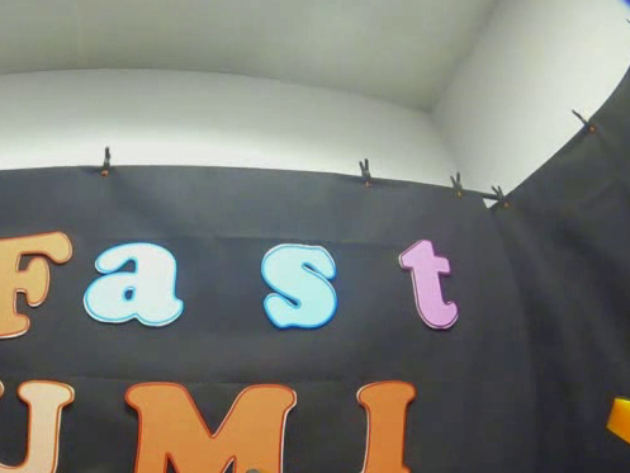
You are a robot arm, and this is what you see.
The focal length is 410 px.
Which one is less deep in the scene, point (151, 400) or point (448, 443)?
Point (151, 400), I think.

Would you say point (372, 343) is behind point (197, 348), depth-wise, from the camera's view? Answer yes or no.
yes

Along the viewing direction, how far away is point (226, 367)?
Roughly 67.5cm from the viewpoint.

